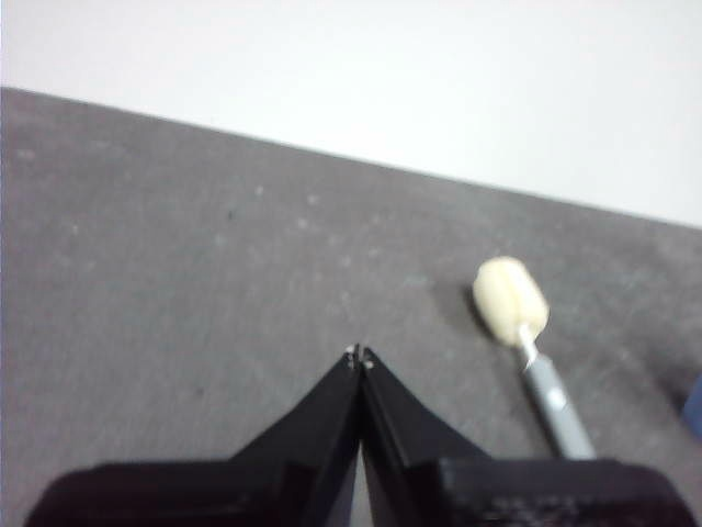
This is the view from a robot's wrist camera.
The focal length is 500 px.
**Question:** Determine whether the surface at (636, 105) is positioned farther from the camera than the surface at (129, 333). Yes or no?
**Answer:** Yes

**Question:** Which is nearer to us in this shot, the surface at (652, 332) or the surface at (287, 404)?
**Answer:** The surface at (287, 404)

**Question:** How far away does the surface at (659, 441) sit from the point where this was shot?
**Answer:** ~15.0 inches

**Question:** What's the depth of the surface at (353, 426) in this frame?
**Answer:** ~4.4 inches

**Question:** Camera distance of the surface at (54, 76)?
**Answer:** ~25.7 inches

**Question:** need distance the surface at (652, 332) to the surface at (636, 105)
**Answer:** ~17.0 inches

